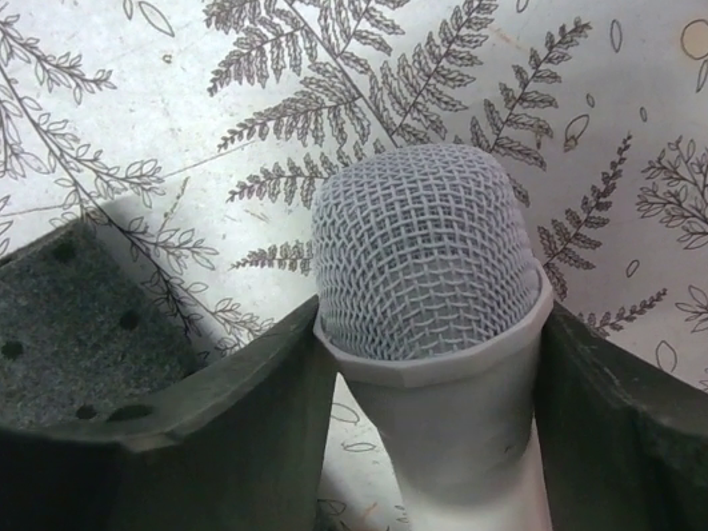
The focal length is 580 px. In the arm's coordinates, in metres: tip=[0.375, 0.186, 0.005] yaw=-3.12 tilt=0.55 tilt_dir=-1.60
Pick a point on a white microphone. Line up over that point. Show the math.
White microphone: at (431, 279)
Spot straight below the gripper: (431, 304)
Error right in the picture ≈ -0.001 m
Error up in the picture ≈ 0.023 m
Picture right, in the arm's axes = (cos(yaw), sin(yaw)) = (cos(-3.12), sin(-3.12)) = (-1.000, -0.022)
Picture up, in the arm's axes = (-sin(yaw), cos(yaw)) = (0.022, -1.000)
Move = error right × picture right + error up × picture up = -0.001 × (-1.000, -0.022) + 0.023 × (0.022, -1.000) = (0.002, -0.023) m
New position = tip + move = (0.375, 0.186) + (0.002, -0.023) = (0.377, 0.163) m
Length of the move = √(0.002² + (-0.023)²) = 0.023 m
Already lined up (within 0.02 m)? 0.023 ≥ 0.02, so no
